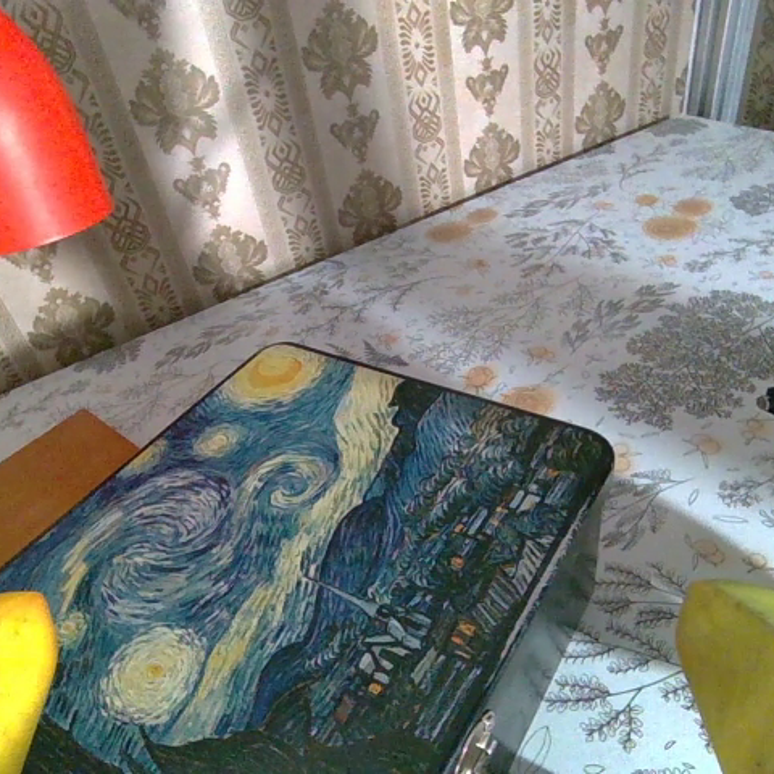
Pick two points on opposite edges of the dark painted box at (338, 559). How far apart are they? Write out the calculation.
Actual size ≈ 22.0 cm
Edge pixels: (16, 559), (594, 559)
Apparent size = 594 − 16 = 578 px
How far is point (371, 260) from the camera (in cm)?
55.6
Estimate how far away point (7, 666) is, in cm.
8.4
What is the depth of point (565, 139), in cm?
65.7
